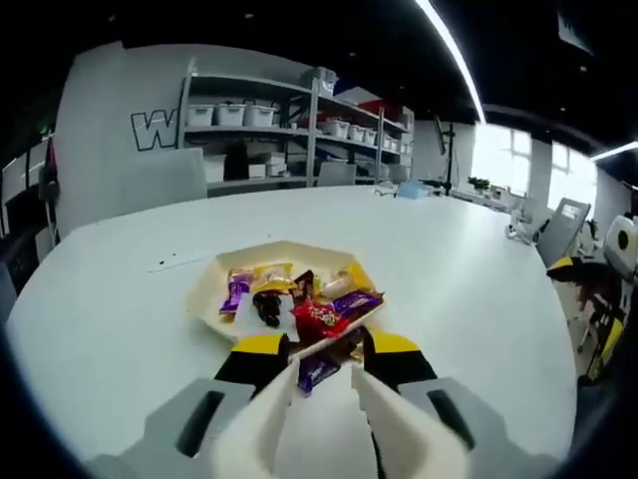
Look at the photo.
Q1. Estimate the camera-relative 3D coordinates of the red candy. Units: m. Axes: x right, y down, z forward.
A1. -0.005, 0.060, 0.148

